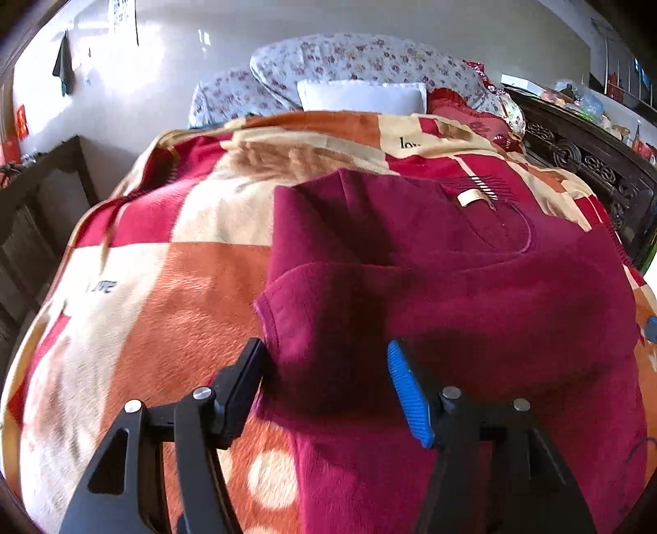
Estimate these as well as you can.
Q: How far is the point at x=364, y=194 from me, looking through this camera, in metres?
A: 0.199m
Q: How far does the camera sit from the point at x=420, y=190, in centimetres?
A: 20.8cm
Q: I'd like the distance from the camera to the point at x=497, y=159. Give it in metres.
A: 0.348m
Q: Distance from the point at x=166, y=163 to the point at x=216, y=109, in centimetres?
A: 46.6cm
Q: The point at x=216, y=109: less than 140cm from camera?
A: yes
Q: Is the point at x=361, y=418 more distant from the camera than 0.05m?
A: yes
